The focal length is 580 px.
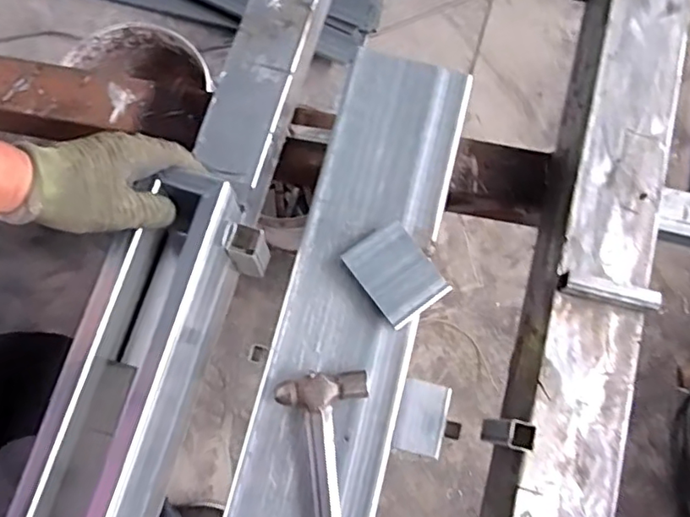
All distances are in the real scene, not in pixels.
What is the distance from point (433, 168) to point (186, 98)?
1.120ft

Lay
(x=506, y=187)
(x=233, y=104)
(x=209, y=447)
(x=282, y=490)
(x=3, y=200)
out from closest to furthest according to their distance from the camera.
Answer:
(x=3, y=200) < (x=282, y=490) < (x=233, y=104) < (x=506, y=187) < (x=209, y=447)

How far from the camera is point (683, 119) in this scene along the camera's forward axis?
4.940 ft

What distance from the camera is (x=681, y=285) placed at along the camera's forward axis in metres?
1.393

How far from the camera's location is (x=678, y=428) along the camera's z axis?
128.3 cm

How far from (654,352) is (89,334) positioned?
1257 mm

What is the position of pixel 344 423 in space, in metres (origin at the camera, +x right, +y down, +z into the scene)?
(0.000, 0.174, 0.613)

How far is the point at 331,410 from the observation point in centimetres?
60.3

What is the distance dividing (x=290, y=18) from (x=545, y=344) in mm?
471

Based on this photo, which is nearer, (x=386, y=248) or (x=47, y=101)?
(x=386, y=248)

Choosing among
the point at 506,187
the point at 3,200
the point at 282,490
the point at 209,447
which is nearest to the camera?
the point at 3,200

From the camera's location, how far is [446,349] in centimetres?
133.1

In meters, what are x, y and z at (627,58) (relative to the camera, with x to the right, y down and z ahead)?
(0.332, -0.235, 0.685)

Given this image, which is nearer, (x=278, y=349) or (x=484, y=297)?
(x=278, y=349)

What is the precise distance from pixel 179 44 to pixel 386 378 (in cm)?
82.4

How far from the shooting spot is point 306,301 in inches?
25.18

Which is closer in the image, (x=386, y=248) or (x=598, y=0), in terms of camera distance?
(x=386, y=248)

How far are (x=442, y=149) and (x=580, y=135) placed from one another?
0.157 m

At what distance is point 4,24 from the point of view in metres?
1.556

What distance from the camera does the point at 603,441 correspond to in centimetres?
58.1

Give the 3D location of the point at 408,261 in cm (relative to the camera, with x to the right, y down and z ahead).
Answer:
(6.9, 0.3, 63.4)

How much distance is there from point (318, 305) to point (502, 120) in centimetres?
96.5

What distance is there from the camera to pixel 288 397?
1.941 ft
